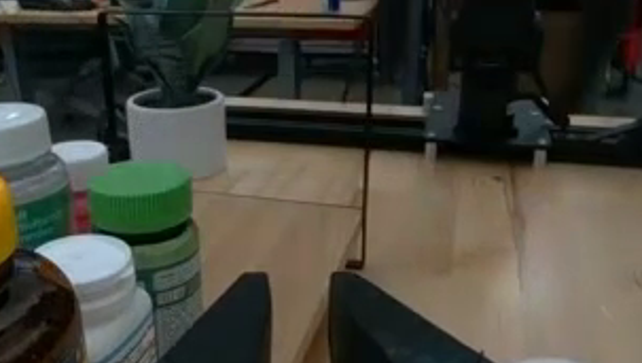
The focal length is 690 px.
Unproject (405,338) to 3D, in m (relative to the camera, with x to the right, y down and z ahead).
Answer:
(0.010, 0.018, 0.082)

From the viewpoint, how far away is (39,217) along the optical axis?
304mm

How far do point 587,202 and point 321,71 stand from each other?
2853 mm

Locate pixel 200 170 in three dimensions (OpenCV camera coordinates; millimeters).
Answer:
(-122, -11, 679)

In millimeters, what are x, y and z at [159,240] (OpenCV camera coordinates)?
(-68, 25, 282)

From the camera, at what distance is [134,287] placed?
251 millimetres

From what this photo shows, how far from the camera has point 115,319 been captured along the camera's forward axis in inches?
9.49

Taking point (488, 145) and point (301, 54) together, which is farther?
point (301, 54)

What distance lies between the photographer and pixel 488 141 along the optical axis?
73.4 centimetres

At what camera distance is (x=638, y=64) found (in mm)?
3728

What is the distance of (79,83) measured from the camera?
3363mm

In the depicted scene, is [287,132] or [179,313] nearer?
[179,313]

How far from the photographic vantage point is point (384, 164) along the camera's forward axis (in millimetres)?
720

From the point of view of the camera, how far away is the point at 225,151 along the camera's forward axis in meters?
0.71

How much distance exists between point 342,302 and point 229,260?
330mm

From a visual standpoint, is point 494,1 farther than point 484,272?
Yes

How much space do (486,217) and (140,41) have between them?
1.206ft

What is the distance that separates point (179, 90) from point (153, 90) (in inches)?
1.21

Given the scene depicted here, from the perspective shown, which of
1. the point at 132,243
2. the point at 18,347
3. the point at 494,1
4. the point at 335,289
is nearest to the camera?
the point at 335,289

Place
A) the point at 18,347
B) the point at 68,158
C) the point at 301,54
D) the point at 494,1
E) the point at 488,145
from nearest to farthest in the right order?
the point at 18,347
the point at 68,158
the point at 494,1
the point at 488,145
the point at 301,54

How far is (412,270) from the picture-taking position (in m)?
0.51

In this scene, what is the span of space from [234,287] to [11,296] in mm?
99

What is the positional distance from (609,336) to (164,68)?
1.514 feet
